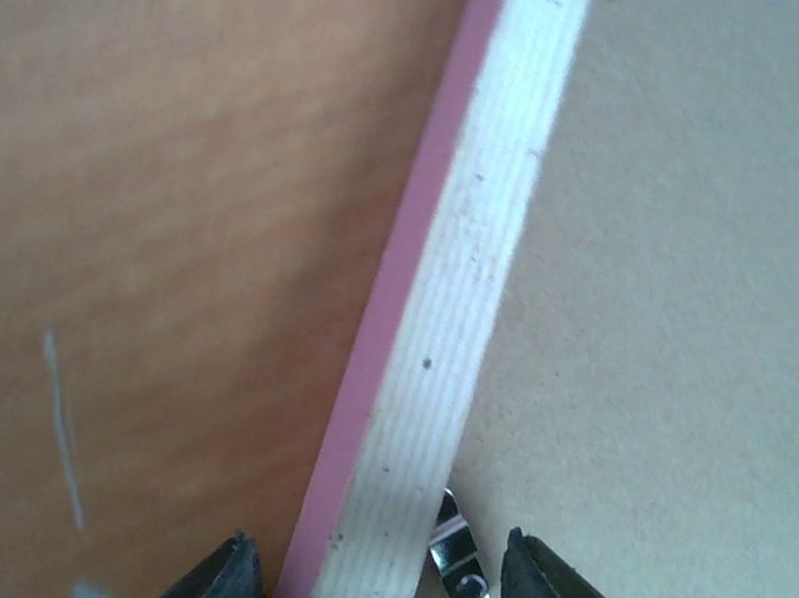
### Is the gripper currently to the right of the small metal clip, so that it must move left?
[A] Yes
[B] No
B

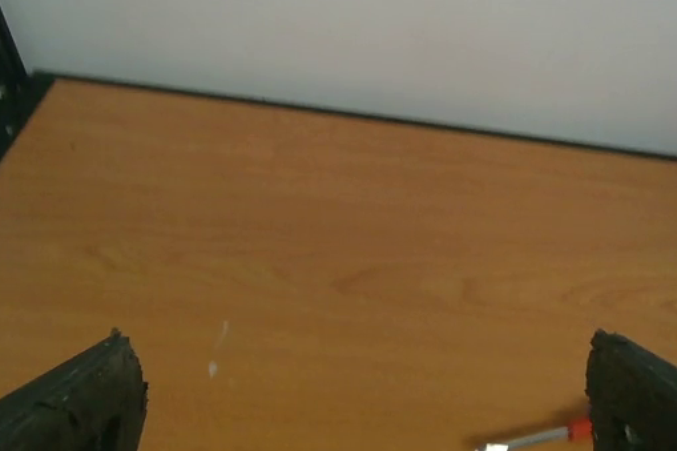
### Is the gripper currently to the right of the screwdriver, so that it must move left?
[A] Yes
[B] No
B

